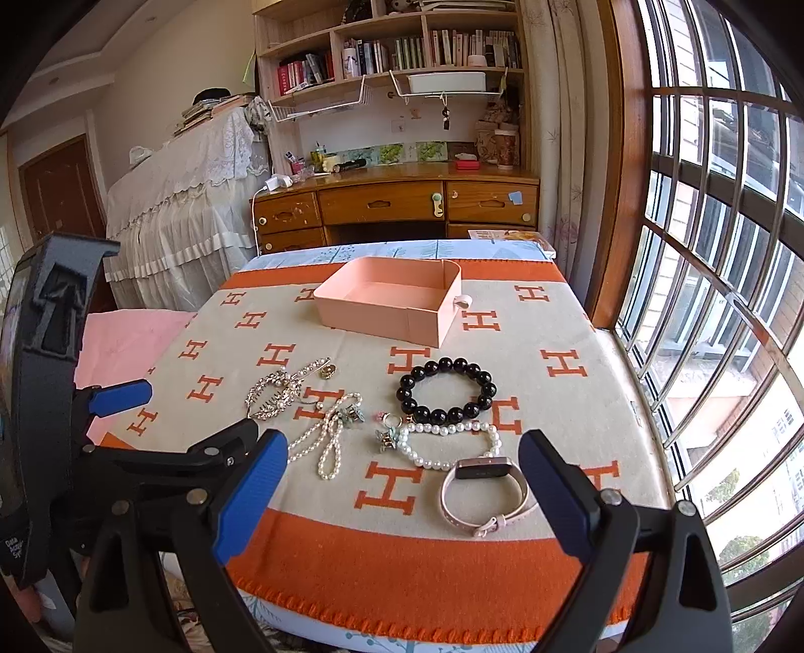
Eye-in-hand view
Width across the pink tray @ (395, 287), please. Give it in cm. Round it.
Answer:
about 20 cm
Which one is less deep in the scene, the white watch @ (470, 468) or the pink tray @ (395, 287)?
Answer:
the white watch
